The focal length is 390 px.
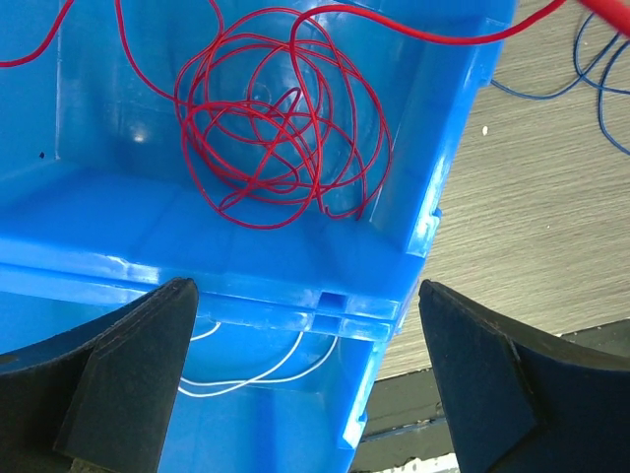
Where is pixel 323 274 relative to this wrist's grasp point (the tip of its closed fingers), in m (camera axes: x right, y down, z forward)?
(0.007, -0.002, 0.025)

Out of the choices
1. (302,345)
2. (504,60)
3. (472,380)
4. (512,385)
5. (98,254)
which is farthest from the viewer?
(302,345)

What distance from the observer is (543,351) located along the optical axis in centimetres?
7.5

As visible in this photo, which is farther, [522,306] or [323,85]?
[522,306]

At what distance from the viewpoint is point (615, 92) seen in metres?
0.262

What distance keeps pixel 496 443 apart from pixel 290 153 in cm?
19.6

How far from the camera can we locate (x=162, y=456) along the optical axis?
0.240 m

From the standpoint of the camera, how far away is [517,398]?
0.256ft

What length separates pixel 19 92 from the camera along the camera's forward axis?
0.600 ft

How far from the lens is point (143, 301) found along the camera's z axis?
0.113m

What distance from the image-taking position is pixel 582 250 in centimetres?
30.6

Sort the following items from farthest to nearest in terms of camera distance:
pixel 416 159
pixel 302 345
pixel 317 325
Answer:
pixel 302 345 > pixel 416 159 > pixel 317 325

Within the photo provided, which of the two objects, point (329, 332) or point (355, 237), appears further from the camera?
point (355, 237)

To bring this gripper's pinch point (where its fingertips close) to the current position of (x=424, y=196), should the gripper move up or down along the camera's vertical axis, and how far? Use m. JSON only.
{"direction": "up", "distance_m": 0.041}

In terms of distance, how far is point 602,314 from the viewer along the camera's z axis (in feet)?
1.093

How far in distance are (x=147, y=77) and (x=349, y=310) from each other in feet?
0.572

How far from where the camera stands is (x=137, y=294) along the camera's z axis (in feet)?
0.498

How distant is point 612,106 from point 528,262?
123mm

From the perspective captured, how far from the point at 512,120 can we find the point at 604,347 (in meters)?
0.236

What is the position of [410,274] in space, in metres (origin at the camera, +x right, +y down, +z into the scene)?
(0.049, 0.018, 0.199)

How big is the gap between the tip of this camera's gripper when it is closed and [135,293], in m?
0.068

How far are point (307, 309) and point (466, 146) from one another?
17.2 centimetres

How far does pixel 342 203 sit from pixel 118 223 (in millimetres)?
140

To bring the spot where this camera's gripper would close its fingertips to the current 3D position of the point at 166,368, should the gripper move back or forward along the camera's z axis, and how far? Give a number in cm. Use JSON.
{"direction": "back", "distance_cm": 3.2}

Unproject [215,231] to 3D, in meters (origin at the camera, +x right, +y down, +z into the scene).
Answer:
(-0.050, -0.004, 0.192)

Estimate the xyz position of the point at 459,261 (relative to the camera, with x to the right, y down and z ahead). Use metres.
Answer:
(0.109, 0.018, 0.295)

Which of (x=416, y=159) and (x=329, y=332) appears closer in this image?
(x=329, y=332)
